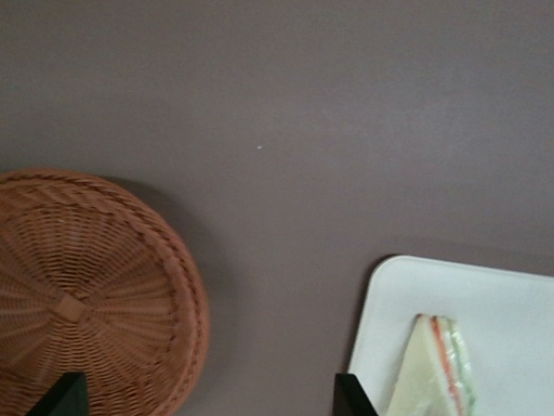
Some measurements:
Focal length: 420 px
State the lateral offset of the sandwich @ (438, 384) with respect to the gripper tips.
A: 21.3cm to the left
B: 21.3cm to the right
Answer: B: 21.3cm to the right
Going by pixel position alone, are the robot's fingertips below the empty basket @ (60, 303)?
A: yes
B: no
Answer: A: yes
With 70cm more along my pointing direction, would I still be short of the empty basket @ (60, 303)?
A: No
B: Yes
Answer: A: No
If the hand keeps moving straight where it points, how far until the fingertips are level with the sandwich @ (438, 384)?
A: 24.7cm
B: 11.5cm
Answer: A: 24.7cm
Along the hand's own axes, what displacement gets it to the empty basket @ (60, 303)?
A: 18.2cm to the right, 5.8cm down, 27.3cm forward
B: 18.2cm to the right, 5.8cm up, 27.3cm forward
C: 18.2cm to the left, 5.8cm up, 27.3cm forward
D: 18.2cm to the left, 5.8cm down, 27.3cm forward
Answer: D: 18.2cm to the left, 5.8cm down, 27.3cm forward
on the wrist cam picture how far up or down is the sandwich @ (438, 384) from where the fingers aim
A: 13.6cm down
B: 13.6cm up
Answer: A: 13.6cm down
